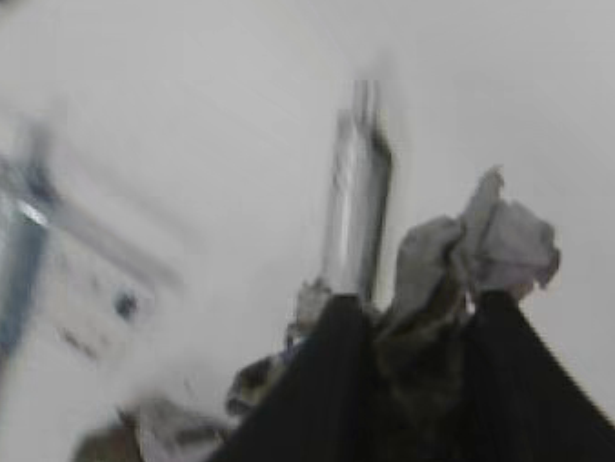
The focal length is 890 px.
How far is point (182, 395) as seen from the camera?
262 mm

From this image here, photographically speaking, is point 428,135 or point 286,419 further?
point 428,135

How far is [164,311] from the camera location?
26.1cm

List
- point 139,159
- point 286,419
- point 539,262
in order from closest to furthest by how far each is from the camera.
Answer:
point 286,419 < point 539,262 < point 139,159

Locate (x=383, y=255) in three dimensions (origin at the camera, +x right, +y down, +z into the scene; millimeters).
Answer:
(21, 7, 247)

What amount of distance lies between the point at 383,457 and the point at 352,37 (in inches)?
5.69

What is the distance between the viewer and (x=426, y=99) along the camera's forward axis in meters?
0.240

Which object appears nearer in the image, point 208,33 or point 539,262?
point 539,262

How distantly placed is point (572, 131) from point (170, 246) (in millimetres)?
116

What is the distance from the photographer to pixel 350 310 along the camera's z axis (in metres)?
0.113

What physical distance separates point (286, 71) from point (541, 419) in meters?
0.175

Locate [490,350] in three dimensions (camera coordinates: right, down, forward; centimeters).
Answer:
(2.0, 1.3, 9.9)

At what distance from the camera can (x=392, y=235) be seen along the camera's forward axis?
24.6 centimetres

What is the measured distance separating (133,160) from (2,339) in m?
0.060

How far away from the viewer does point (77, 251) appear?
0.258 m

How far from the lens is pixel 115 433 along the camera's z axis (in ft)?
0.828

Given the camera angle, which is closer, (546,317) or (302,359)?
(302,359)

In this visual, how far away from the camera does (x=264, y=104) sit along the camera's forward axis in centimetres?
24.9

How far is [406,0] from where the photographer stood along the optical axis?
238 millimetres

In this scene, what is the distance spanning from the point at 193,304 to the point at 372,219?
57 millimetres

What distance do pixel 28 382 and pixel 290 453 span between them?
204 mm

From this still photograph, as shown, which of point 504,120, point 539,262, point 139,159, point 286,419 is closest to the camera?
point 286,419

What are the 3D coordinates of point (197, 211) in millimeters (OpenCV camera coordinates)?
(-30, -6, 256)
